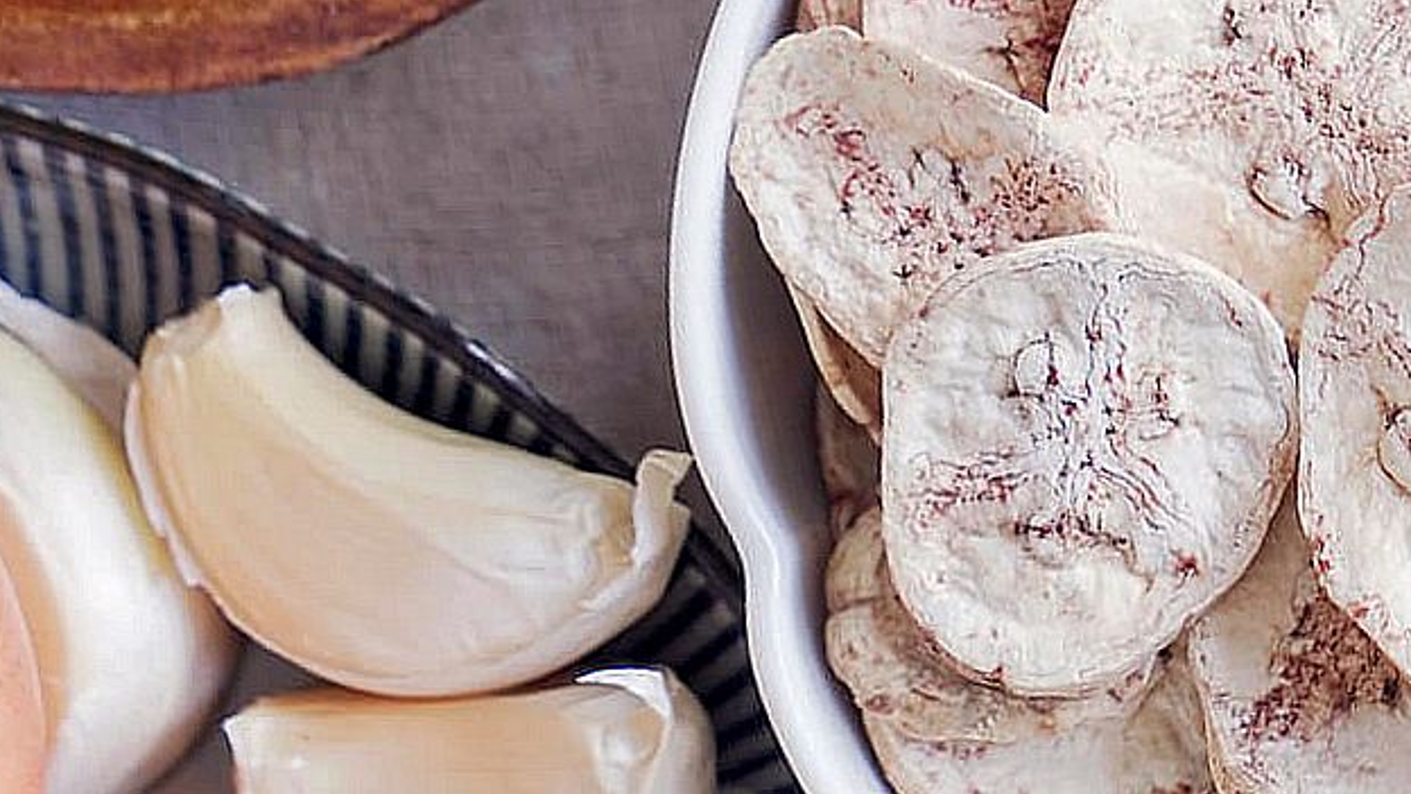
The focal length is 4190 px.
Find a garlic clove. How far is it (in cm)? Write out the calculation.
Location: (383, 514)
Edge pixels: (136, 417), (641, 611)
Apparent span = √((641 - 136)² + (611 - 417)²) = 541 px
True span ≈ 3.9 cm
Distance from the camera = focal length × true span / apparent span = 4190 × 3.9 / 541 = 30.2 cm
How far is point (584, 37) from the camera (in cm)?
32.7
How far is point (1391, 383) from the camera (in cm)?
26.2
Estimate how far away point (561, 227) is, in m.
0.326
